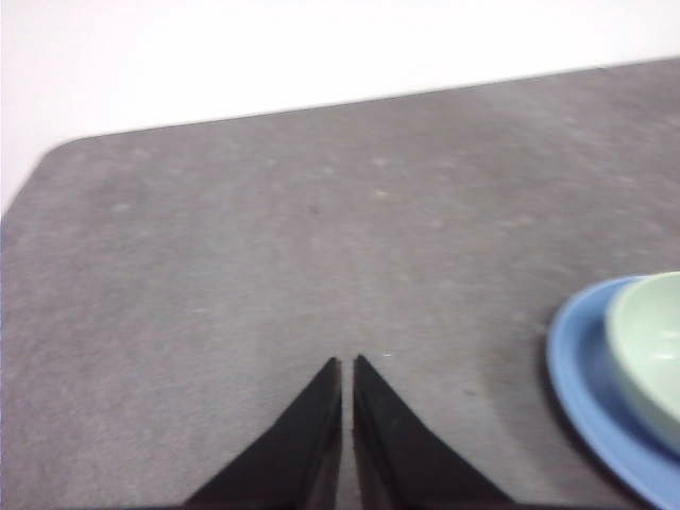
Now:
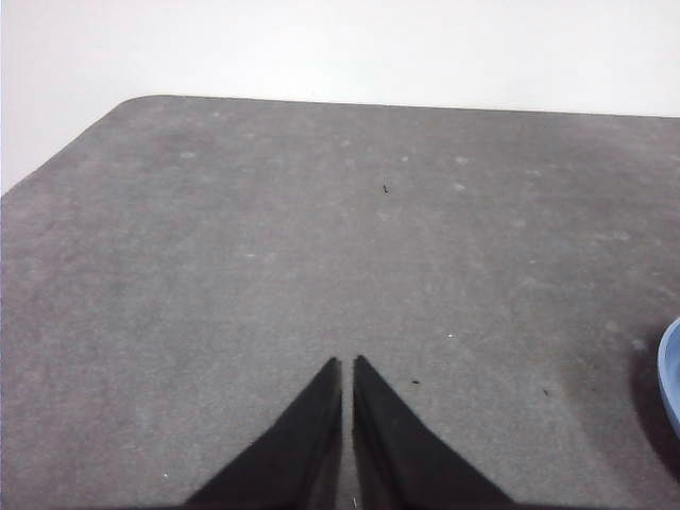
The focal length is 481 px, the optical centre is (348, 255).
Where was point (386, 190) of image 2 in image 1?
[314, 211]
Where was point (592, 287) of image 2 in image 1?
[501, 279]
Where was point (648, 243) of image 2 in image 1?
[548, 223]
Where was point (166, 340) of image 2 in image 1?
[140, 416]
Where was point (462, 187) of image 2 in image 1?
[383, 193]
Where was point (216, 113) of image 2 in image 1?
[138, 150]
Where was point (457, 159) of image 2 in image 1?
[376, 162]
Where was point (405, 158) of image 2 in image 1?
[328, 170]
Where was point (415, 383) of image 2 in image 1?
hidden
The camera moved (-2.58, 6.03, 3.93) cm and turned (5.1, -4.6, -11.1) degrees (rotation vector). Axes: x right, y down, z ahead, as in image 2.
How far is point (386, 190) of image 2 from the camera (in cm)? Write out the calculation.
Same point in image 1: (314, 211)
Lens distortion: small
Corrected for the turn = (314, 211) rotated by (-5.1, 4.6, 11.1) degrees = (357, 252)
Shift in y = 252 - 190 = 62 px
Pixels from centre = 252 - 255 = -3 px
Depth = (focal length × move down - pixels from centre × move ahead) / shift = (481 × 6.03 - (-3) × 3.93) / 62 = (2900.43 - (-11.79)) / 62 = 2912.22 / 62 = 47.0 cm
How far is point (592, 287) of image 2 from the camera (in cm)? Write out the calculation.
Same point in image 1: (501, 279)
Lens distortion: small
Corrected for the turn = (501, 279) rotated by (-5.1, 4.6, 11.1) degrees = (534, 357)
Shift in y = 357 - 287 = 70 px
Pixels from centre = 357 - 255 = 102 px
Depth = (focal length × move down - pixels from centre × move ahead) / shift = (481 × 6.03 - 102 × 3.93) / 70 = (2900.43 - 400.86) / 70 = 2499.57 / 70 = 35.7 cm
